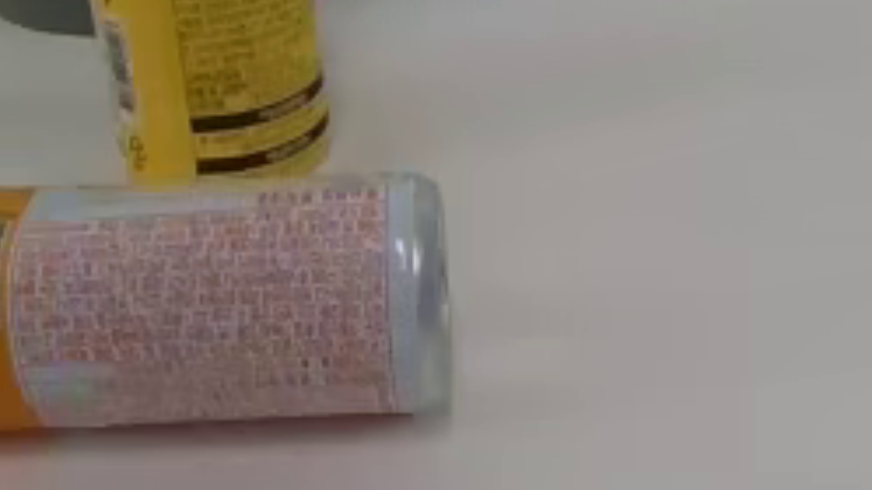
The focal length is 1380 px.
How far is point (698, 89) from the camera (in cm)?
45.2
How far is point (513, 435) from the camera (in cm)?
29.9
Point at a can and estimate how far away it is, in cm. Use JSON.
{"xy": [278, 299], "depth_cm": 27.6}
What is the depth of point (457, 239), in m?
0.374
